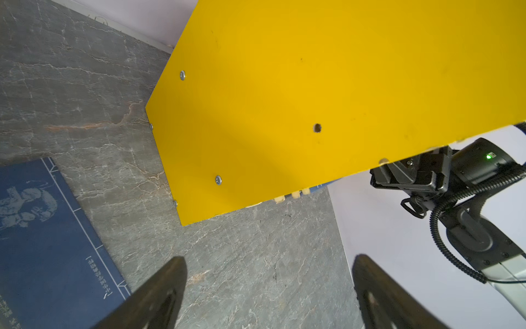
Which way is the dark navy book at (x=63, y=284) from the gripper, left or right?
Left.

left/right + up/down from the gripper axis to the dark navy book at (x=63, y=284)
Left: 21.0cm, then down: 10.5cm.

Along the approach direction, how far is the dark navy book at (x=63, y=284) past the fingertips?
About 5.9cm.

